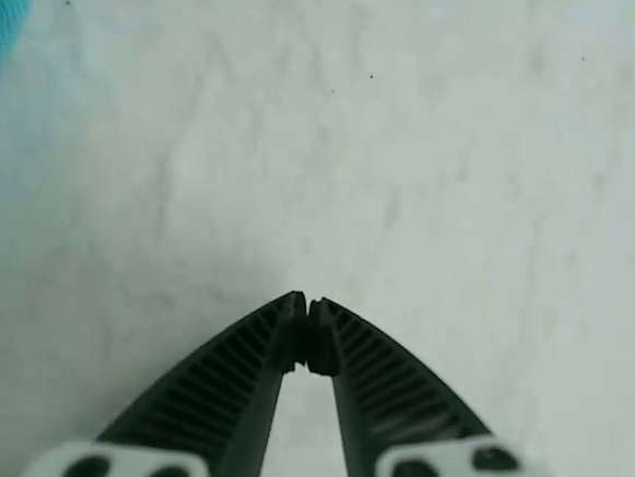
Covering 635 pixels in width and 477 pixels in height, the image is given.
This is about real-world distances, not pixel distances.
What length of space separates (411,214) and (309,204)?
0.037 metres

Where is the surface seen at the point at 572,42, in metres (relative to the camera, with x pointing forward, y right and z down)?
(0.196, 0.100, -0.077)

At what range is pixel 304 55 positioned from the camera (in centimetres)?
17.6

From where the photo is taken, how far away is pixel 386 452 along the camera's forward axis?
3.22 inches

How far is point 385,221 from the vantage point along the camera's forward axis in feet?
0.576

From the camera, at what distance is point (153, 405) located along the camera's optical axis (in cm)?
9.2

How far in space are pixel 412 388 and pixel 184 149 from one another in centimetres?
10.8

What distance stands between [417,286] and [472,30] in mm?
100

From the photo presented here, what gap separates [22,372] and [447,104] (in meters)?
0.166

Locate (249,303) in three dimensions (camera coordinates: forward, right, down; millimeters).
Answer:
(162, -22, 21)

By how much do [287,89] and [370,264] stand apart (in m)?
0.067

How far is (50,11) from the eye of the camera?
159 millimetres

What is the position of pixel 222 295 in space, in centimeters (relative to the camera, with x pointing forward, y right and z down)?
(16.1, -3.0, 1.8)

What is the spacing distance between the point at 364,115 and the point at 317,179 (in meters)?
0.030

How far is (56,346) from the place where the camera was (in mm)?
150

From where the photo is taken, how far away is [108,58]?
16.2cm

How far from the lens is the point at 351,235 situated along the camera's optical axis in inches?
6.79

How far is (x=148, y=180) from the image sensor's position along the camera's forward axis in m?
0.161
